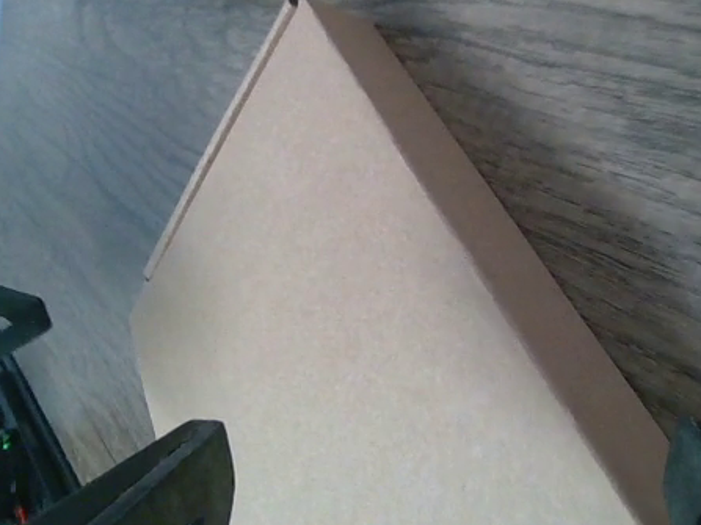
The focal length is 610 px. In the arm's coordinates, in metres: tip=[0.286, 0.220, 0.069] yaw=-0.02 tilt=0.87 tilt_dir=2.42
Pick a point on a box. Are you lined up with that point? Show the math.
Box: at (447, 450)
Where the gripper would land, going straight down: (549, 424)
Offset right in the picture: about -0.026 m
Offset up in the picture: about -0.010 m
Picture right, in the arm's axes = (cos(yaw), sin(yaw)) = (cos(-0.02), sin(-0.02)) = (1.000, -0.020)
Picture up, in the arm's axes = (-sin(yaw), cos(yaw)) = (0.020, 1.000)
Move = offset right * picture right + offset up * picture up = -0.026 * (1.000, -0.020) + (-0.010) * (0.020, 1.000) = (-0.026, -0.009) m
Goal = tip + move = (0.286, 0.220) + (-0.026, -0.009) = (0.260, 0.211) m
Length of the move = sqrt((-0.026)^2 + (-0.009)^2) = 0.028 m
Lined up (within 0.02 m)? 0.028 >= 0.02, so no
